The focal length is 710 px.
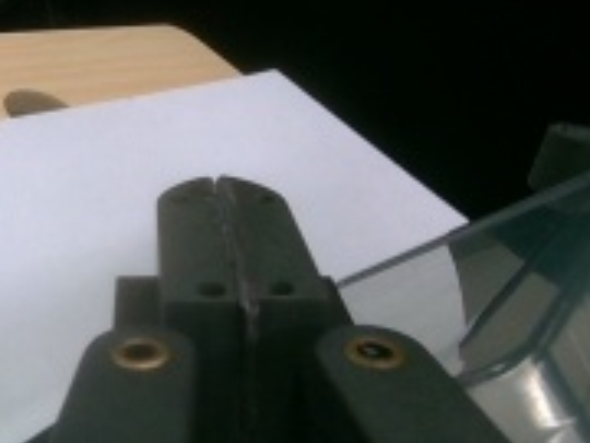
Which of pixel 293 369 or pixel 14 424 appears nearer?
pixel 293 369

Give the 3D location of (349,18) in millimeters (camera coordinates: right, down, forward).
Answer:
(72, -288, 1034)

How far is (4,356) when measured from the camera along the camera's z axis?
0.777 ft

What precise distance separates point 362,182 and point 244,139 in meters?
0.097

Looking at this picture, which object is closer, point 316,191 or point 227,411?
point 227,411

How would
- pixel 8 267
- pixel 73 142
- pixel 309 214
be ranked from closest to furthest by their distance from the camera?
pixel 8 267
pixel 73 142
pixel 309 214

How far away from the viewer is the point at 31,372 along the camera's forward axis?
23.8 cm

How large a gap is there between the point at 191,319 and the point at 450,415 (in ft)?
0.093

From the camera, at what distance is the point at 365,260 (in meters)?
0.439

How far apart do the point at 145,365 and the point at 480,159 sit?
0.946 metres

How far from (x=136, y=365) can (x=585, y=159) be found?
24.4cm

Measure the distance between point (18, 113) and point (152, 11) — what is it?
34.83 inches

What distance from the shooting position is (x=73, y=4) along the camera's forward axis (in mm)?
1309

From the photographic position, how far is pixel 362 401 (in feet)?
0.209

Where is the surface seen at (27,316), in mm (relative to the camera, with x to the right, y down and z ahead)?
(-100, 36, 256)

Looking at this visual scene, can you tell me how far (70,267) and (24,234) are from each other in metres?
0.024

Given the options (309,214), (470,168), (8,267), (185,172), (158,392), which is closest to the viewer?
(158,392)

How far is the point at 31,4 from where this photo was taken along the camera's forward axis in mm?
1317

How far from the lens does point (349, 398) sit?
0.064 meters

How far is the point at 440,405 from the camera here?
6.5 centimetres

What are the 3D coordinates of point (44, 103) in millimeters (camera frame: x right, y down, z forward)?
(-153, -73, 415)

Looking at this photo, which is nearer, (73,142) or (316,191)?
(73,142)

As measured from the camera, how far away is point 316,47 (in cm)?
106.2
